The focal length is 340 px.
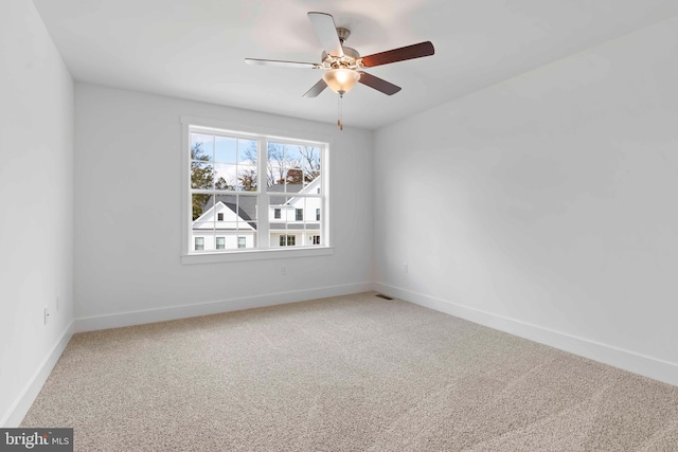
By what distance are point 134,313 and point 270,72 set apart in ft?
9.26

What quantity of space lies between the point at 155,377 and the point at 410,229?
10.7 ft

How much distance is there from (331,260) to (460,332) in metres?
2.08

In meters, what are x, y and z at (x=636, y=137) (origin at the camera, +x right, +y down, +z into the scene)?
(2.17, -0.65, 2.51)

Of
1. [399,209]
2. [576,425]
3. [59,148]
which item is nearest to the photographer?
[576,425]

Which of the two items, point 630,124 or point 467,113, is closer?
point 630,124

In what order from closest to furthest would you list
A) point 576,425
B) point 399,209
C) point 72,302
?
point 576,425, point 72,302, point 399,209

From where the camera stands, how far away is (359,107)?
13.6 ft

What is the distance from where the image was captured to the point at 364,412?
200 cm

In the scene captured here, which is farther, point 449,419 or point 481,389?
point 481,389

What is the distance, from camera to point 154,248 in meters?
3.74

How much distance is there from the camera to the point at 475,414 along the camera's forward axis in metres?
1.97

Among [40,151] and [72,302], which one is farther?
[72,302]

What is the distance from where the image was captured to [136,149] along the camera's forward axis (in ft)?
11.9

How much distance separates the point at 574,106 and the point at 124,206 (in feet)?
14.2

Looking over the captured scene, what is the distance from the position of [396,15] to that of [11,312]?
285 cm

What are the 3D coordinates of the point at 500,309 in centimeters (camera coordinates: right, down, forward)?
(163, 84, 348)

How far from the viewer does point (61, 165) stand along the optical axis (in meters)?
2.91

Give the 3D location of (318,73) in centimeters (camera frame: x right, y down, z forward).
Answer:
(-19, -139, 315)

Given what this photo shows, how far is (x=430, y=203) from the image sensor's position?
14.0 ft

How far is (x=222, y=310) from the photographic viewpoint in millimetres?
4086

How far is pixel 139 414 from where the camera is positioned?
1.98 m

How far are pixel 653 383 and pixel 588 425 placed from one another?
918mm
